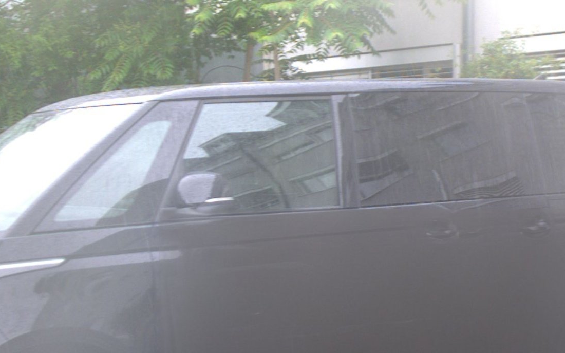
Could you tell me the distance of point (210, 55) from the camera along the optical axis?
2165 cm

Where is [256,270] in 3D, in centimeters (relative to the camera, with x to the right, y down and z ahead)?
(-11, 40, 749)

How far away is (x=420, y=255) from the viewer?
7.81 m

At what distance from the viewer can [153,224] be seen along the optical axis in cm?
731

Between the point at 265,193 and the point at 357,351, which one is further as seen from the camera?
the point at 265,193

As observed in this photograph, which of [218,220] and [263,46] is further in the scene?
[263,46]

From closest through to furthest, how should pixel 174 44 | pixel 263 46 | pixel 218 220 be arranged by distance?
pixel 218 220
pixel 174 44
pixel 263 46

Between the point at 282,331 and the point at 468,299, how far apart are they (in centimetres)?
92

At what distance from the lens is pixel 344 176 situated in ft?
25.4

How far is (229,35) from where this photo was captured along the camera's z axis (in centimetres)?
2146

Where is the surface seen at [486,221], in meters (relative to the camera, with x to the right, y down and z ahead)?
(0.94, 0.20, 8.06)

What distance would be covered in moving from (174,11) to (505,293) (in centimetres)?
1248

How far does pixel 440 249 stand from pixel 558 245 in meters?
0.66

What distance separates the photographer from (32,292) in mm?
7018

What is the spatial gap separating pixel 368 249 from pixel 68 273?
145 cm

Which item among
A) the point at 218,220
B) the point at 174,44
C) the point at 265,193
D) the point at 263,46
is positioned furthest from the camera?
the point at 263,46

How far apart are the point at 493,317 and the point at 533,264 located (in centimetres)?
43

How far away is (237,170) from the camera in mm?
7498

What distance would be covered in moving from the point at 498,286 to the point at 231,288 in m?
1.30

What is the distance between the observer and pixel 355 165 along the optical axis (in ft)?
25.6

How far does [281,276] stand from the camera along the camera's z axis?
24.7 feet

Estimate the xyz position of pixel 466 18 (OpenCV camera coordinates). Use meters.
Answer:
(2.34, -1.99, 22.43)
